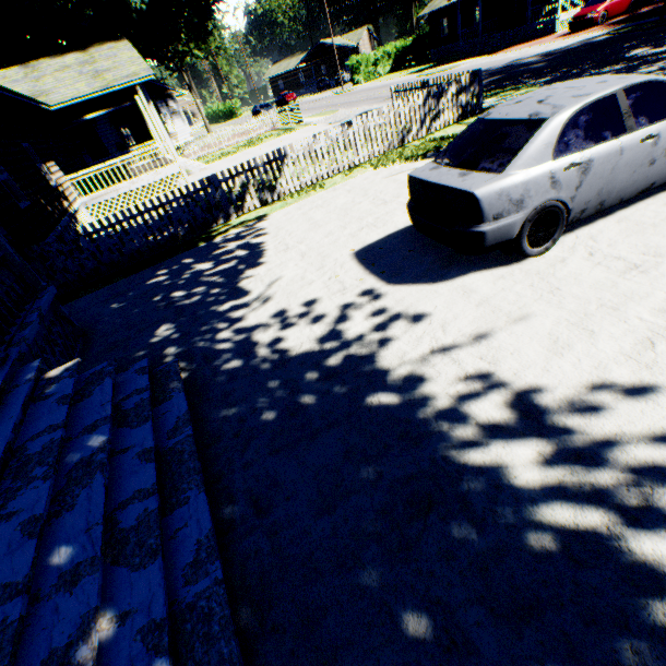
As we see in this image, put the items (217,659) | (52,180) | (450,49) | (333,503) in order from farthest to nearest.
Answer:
(450,49) → (52,180) → (333,503) → (217,659)

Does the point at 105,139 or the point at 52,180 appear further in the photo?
the point at 105,139

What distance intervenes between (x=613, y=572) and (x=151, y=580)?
283 centimetres

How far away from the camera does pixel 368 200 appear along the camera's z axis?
27.3 feet

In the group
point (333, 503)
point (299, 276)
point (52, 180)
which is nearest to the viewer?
point (333, 503)

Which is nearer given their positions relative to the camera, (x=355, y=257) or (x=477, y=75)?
(x=355, y=257)

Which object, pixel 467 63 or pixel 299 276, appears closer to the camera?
pixel 299 276

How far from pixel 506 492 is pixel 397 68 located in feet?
182

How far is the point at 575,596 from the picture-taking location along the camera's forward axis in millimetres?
1962

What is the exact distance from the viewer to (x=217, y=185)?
960 centimetres

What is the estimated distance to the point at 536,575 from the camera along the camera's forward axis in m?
2.08

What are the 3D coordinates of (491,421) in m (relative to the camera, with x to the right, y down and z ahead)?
(1.34, 0.75, 2.94)

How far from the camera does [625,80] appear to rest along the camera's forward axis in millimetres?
4183

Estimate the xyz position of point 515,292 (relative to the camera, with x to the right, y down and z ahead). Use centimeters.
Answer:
(219, -49, 419)

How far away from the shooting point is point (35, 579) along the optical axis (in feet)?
7.54

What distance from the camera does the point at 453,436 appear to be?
2936mm

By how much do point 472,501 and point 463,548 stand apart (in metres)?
0.33

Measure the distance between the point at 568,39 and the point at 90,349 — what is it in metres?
30.8

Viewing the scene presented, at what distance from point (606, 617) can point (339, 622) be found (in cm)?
148

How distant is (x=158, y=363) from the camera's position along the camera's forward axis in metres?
5.13

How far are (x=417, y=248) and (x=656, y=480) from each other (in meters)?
4.25

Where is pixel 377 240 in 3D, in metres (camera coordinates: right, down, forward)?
(0.81, -1.69, 6.41)

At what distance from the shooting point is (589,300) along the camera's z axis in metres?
3.75
